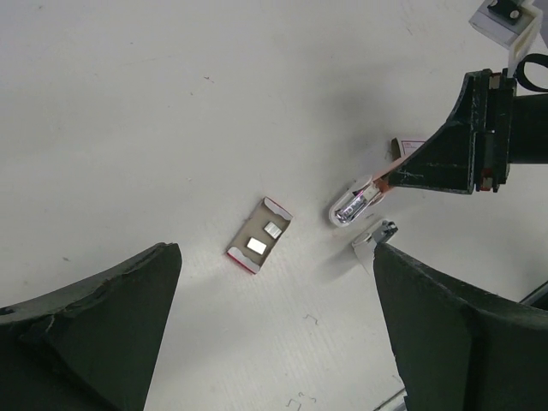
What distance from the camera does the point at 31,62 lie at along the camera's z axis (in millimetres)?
325

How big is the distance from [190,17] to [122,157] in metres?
0.19

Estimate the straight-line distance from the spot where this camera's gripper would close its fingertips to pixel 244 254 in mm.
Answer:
200

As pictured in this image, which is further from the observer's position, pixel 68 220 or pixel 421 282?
pixel 68 220

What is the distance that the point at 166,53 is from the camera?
36.9cm

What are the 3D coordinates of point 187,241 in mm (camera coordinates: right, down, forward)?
(-87, 33, 336)

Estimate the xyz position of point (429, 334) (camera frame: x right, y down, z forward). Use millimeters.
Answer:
(44, 35, 94)

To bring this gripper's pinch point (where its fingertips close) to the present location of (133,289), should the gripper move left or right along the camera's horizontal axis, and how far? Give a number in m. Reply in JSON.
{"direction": "left", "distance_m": 0.044}

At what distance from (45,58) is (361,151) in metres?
0.36

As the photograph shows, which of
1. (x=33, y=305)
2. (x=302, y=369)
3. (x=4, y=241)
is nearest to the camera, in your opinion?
(x=33, y=305)

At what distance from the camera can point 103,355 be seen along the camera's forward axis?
0.285ft

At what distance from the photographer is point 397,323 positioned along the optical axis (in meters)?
0.12

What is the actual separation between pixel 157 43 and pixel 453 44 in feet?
1.44

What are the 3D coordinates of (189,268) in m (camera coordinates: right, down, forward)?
(-0.084, 0.059, 0.332)

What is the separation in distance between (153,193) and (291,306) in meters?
0.18

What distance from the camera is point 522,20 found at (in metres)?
0.25

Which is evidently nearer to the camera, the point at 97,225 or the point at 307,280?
the point at 97,225

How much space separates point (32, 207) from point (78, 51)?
166 millimetres

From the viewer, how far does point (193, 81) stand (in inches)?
14.65

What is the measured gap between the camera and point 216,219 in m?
0.35

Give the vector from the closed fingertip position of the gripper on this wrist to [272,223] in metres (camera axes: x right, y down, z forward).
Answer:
(-0.002, -0.002, 0.212)

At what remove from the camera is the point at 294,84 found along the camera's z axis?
41.1 cm

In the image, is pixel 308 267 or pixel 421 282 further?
pixel 308 267

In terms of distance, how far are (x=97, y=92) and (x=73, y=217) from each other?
0.13 metres

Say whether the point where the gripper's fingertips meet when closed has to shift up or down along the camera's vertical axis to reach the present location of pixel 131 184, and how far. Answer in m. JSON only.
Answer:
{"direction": "up", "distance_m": 0.042}

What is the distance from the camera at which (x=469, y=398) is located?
0.07m

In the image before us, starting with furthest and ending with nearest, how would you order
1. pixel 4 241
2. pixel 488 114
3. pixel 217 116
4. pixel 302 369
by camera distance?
1. pixel 217 116
2. pixel 302 369
3. pixel 4 241
4. pixel 488 114
